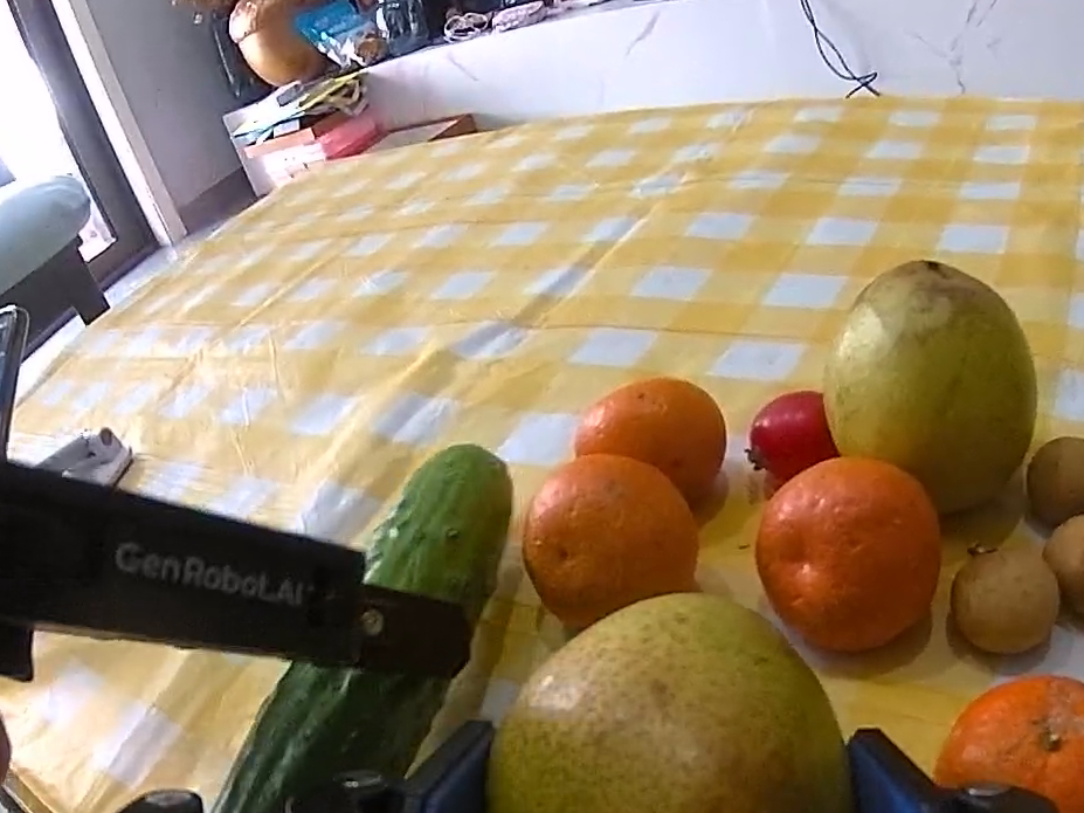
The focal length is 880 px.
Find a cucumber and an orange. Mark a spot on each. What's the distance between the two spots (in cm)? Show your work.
Cucumber: pixel (322, 727), depth: about 17.6 cm
Orange: pixel (848, 546), depth: about 19.6 cm
Offset in the image plane: about 12.2 cm
Depth offset = 19.6 - 17.6 = 2.0 cm
Total distance = sqrt(offset in the image plane^2 + depth offset^2) = sqrt(12.2^2 + 2.0^2) = 12.4 cm
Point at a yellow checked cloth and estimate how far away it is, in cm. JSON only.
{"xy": [399, 304], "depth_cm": 43.8}
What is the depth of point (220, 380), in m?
0.43
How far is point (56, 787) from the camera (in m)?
0.24
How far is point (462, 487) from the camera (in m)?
0.24
